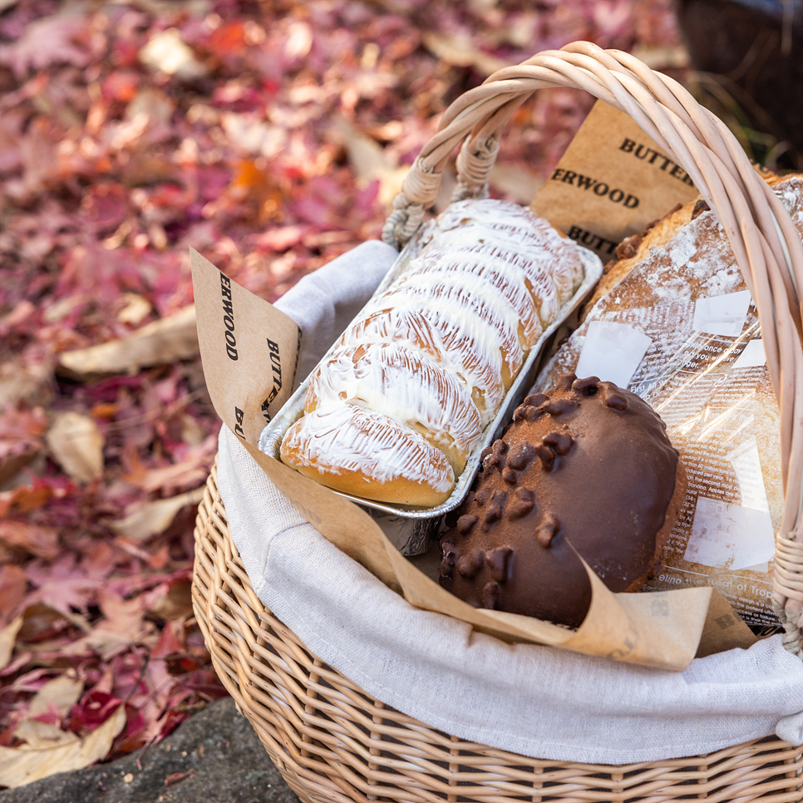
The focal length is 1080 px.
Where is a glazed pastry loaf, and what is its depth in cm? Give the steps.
Location: (433, 355)
Edges: (333, 487), (540, 220)
Size in the image = sqrt((540 - 333)^2 + (487 - 220)^2) = 338 px
True size: about 15.7 cm
Depth = focal length * true size / size in the image = 1080 * 15.7 / 338 = 50.2 cm
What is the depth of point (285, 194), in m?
0.932
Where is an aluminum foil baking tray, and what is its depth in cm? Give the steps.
Location: (431, 519)
Edges: (357, 501), (598, 259)
Size in the image = sqrt((598 - 357)^2 + (501 - 259)^2) = 342 px
True size: about 16.2 cm
Depth = focal length * true size / size in the image = 1080 * 16.2 / 342 = 51.2 cm
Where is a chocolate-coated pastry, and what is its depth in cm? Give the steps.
Location: (565, 504)
Edges: (475, 606), (650, 409)
Size in the image = sqrt((650 - 475)^2 + (606 - 409)^2) = 264 px
True size: about 11.2 cm
Depth = focal length * true size / size in the image = 1080 * 11.2 / 264 = 45.8 cm
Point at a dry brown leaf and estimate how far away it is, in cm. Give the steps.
Location: (139, 347)
Edges: (64, 367), (194, 332)
Size in the image = sqrt((194 - 64)^2 + (367 - 332)^2) = 135 px
True size: about 9.6 cm
Depth = focal length * true size / size in the image = 1080 * 9.6 / 135 = 76.8 cm
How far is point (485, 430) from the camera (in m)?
0.528
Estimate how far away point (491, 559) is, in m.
0.452
